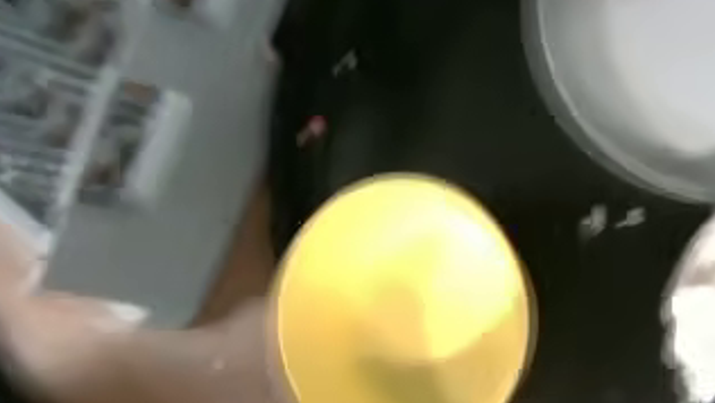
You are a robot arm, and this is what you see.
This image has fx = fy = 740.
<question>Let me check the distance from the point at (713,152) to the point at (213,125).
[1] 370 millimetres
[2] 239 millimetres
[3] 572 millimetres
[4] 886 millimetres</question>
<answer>2</answer>
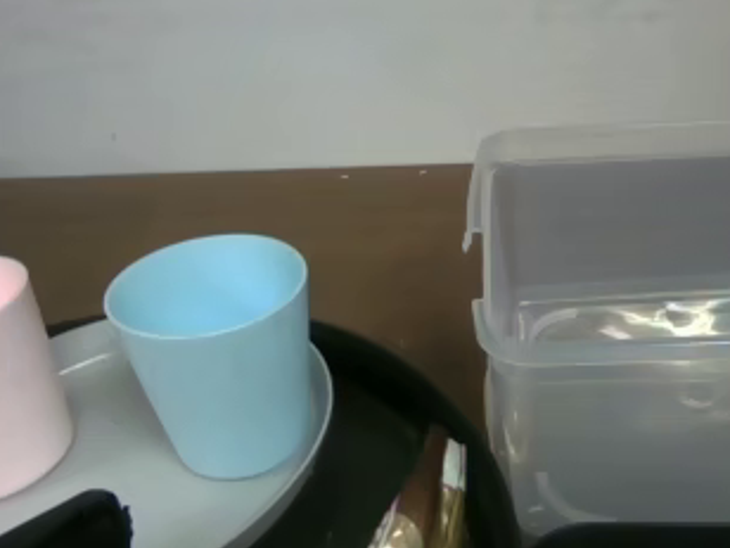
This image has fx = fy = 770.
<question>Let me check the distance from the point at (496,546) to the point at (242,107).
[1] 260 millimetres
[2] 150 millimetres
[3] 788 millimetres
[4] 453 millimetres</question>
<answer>4</answer>
